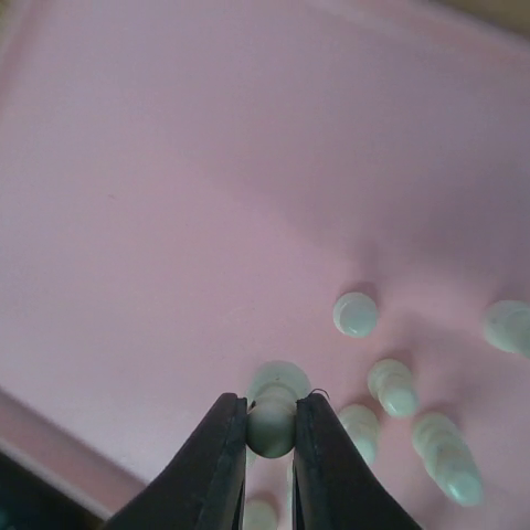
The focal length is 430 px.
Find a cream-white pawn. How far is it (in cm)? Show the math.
Pixel: (437, 441)
Endpoints: (427, 472), (468, 450)
Apparent span = sqrt((468 - 427)**2 + (472 - 450)**2) = 47 px
Physical span ~ 1.5 cm
Distance from the camera = focal length * physical span / apparent span = 430 * 1.5 / 47 = 13.7 cm
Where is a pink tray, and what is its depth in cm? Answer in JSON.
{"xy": [170, 177], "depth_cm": 17.4}
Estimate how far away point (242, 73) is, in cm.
17.0
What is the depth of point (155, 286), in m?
0.174
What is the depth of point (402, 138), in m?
0.161
